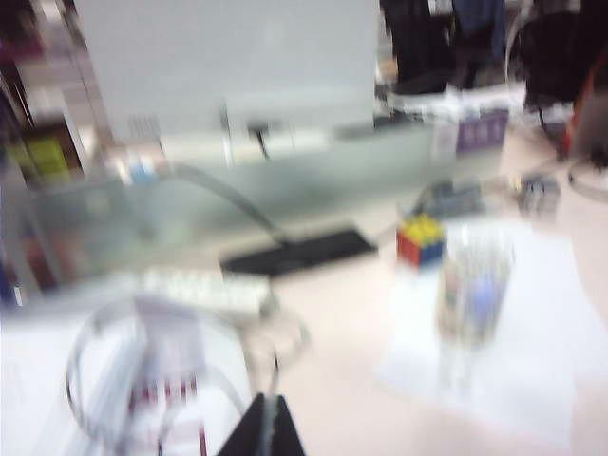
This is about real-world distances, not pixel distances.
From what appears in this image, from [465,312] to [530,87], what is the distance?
943 mm

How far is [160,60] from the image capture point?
0.795 m

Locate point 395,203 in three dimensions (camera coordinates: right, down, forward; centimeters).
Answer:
(17.1, -5.2, 87.9)

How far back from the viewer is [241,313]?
58.4 centimetres

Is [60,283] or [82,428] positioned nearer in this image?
[82,428]

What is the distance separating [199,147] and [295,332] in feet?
1.591

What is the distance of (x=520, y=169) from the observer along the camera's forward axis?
0.986 metres

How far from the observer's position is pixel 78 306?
52.6cm

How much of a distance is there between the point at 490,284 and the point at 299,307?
0.310m

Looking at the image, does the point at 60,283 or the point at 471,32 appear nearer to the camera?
the point at 60,283

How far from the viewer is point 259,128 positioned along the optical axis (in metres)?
0.881

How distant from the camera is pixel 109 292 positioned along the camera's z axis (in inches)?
21.54

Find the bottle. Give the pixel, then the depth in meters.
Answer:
[471, 290], 0.396 meters

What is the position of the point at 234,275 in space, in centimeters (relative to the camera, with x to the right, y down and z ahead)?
(-12.5, 7.5, 68.8)

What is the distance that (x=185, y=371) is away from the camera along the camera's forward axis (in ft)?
1.632

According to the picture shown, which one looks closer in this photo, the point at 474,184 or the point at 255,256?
the point at 255,256

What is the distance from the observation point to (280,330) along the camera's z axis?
0.591 meters

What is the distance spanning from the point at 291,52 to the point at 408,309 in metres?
0.525
